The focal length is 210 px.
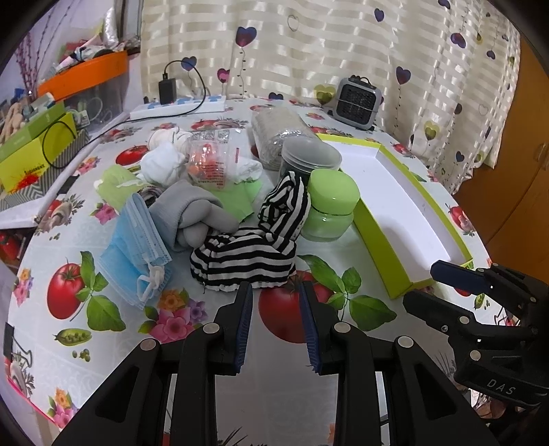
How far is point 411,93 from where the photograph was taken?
1.485 feet

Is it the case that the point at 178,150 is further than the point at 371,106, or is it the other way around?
the point at 371,106

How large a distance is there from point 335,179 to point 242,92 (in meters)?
0.53

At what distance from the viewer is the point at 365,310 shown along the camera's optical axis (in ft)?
0.56

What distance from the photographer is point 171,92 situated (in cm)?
39.1

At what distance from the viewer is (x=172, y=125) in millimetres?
371

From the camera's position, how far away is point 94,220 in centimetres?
19.3

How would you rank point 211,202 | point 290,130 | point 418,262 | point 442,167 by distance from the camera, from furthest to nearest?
point 442,167 → point 290,130 → point 418,262 → point 211,202

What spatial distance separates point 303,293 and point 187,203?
11.9 centimetres

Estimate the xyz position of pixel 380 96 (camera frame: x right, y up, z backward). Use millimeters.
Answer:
(279, 357, -418)

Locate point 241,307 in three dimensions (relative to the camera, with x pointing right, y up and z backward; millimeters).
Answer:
(-15, -35, -94)

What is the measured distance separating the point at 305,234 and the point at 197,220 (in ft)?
0.35

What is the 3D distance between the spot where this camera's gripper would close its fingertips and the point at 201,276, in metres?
0.07

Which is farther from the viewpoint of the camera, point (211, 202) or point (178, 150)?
point (178, 150)

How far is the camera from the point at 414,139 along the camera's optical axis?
556mm

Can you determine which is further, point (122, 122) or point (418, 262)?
point (122, 122)

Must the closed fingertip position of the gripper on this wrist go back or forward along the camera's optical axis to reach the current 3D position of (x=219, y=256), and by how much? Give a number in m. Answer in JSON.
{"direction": "forward", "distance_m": 0.035}

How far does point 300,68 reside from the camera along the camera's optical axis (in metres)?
0.47

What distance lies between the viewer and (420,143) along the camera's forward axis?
586 millimetres

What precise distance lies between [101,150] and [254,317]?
432mm

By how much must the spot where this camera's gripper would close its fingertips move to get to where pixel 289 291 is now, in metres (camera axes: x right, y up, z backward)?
(0.014, -0.016, -0.046)

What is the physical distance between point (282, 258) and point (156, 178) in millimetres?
166

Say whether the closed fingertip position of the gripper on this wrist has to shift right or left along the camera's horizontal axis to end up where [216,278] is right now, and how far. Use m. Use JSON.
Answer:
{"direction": "left", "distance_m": 0.047}

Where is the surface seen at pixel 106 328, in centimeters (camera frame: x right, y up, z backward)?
(-14.4, -8.2, -12.5)

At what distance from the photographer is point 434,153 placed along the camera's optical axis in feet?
2.39

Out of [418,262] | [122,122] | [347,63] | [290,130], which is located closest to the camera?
[418,262]
